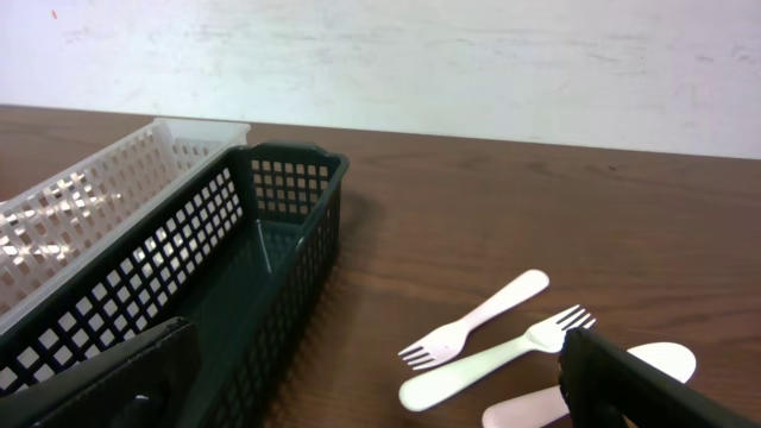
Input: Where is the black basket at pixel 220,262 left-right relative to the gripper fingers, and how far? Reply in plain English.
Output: Laterally, the black basket at pixel 220,262 lies away from the gripper tips by 14.9 centimeters left.
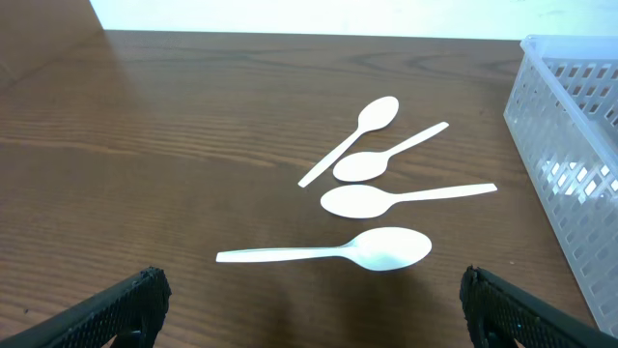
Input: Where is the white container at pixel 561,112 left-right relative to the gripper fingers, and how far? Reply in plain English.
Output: Laterally, the white container at pixel 561,112 lies away from the gripper tips by 19.9 centimeters right.
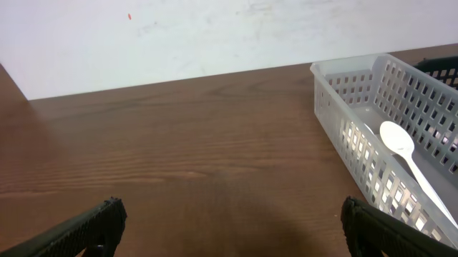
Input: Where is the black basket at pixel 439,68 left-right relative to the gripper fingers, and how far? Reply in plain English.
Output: Laterally, the black basket at pixel 439,68 lies away from the gripper tips by 31.0 centimeters right.
